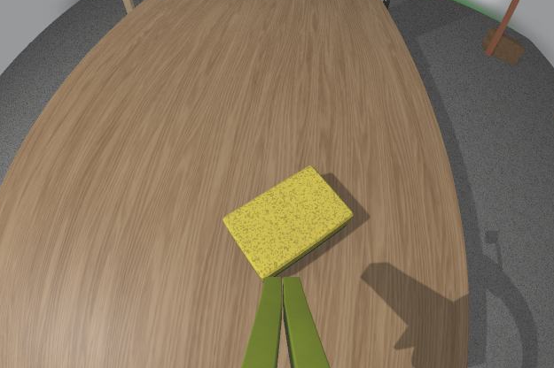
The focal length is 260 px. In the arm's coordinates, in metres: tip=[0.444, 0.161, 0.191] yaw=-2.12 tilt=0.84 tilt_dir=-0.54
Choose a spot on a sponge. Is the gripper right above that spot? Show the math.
Sponge: at (287, 222)
Going straight down, the gripper lands at: (279, 299)
Error right in the image ≈ 0.007 m
Error up in the image ≈ 0.064 m
Image right, in the arm's axes = (cos(yaw), sin(yaw)) = (cos(-2.12), sin(-2.12)) = (-0.522, -0.853)
Image up, in the arm's axes = (-sin(yaw), cos(yaw)) = (0.853, -0.522)
Move = error right × image right + error up × image up = 0.007 × (-0.522, -0.853) + 0.064 × (0.853, -0.522) = (0.051, -0.039) m
New position = tip + move = (0.444, 0.161) + (0.051, -0.039) = (0.495, 0.122) m
Distance to move = √(0.051² + (-0.039)²) = 0.064 m
Lined up (within 0.02 m)? 0.064 ≥ 0.02, so no
